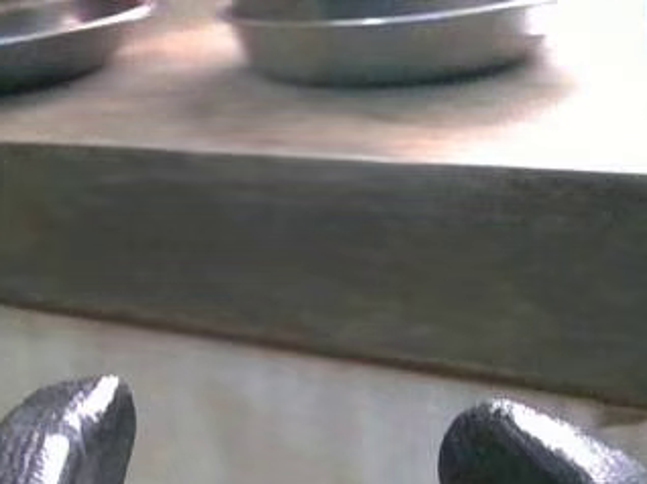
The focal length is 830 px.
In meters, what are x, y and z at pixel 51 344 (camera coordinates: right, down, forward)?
(-0.133, 0.050, 0.390)

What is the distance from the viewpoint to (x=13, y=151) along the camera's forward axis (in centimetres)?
32.4

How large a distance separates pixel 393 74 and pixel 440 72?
0.064 feet

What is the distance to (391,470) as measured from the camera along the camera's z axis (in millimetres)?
356

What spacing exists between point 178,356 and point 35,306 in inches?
2.67

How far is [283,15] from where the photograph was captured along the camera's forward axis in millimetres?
353

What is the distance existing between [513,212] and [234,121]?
0.391ft

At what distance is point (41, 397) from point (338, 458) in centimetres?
29.1

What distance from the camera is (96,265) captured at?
332 millimetres

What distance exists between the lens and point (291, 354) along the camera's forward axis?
342 mm

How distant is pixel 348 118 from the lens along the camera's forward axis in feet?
1.06

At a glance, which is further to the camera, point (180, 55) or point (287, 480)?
point (180, 55)

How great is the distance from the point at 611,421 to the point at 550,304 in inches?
2.30

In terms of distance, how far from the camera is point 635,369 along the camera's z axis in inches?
10.79

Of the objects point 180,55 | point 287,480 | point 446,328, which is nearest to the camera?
point 446,328

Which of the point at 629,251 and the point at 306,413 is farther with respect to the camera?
the point at 306,413

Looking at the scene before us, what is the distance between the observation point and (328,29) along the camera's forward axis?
1.121 ft

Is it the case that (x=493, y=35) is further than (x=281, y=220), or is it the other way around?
(x=493, y=35)

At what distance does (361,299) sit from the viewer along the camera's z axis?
297 millimetres

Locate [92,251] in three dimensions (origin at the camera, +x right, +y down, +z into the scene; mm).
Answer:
(-94, 4, 330)

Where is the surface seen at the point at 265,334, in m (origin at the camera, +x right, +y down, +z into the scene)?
(-0.023, 0.036, 0.320)

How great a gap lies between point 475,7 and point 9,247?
22.1 centimetres

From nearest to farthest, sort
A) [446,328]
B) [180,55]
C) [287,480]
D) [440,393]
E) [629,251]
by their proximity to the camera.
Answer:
[629,251]
[446,328]
[440,393]
[287,480]
[180,55]
